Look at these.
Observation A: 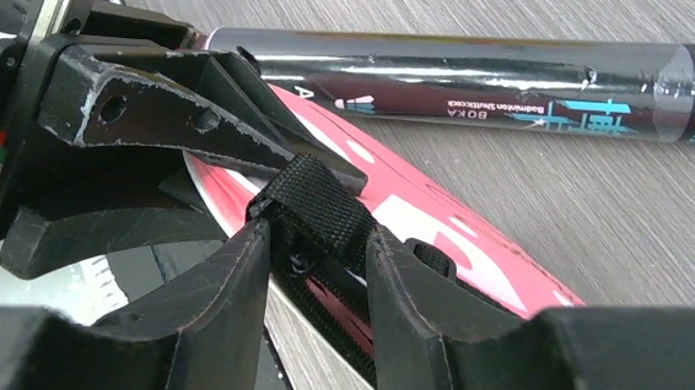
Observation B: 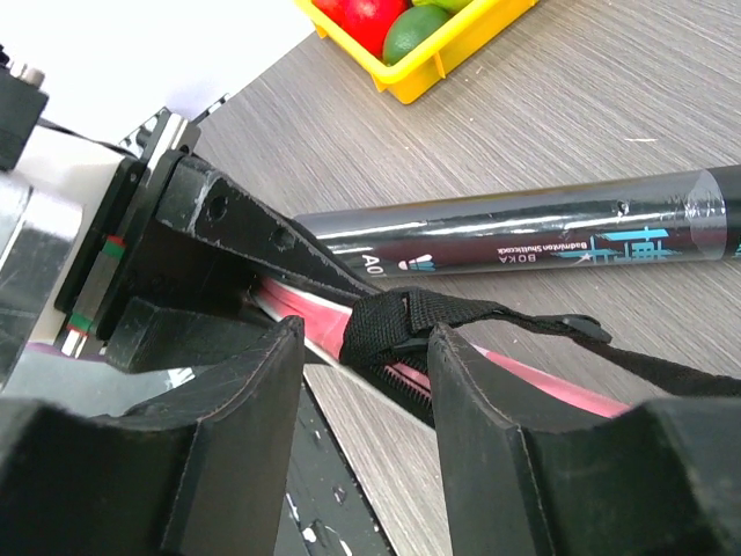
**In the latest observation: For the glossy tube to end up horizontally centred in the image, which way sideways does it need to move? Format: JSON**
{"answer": "left"}

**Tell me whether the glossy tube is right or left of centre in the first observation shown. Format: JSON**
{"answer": "right"}

